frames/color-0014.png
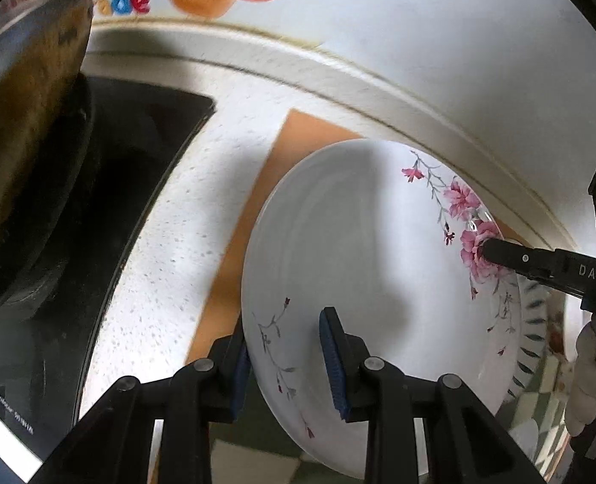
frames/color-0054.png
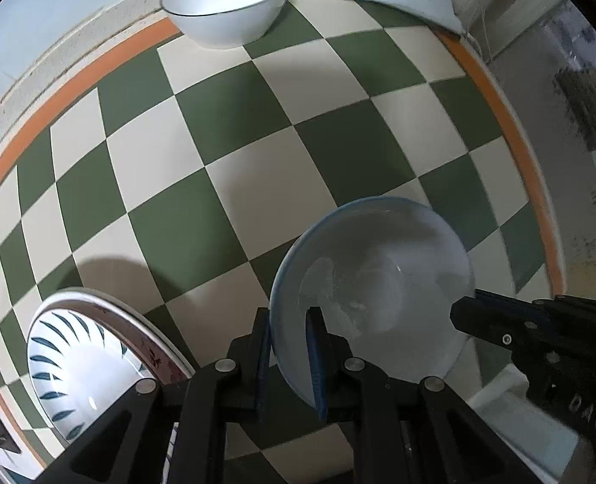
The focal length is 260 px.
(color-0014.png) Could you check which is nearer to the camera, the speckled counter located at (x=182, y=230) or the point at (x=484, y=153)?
the speckled counter located at (x=182, y=230)

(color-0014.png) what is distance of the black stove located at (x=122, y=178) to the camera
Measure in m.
0.173 m

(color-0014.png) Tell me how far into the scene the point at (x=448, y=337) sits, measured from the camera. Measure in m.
0.146 m

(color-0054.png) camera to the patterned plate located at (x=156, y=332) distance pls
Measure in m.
0.140 m

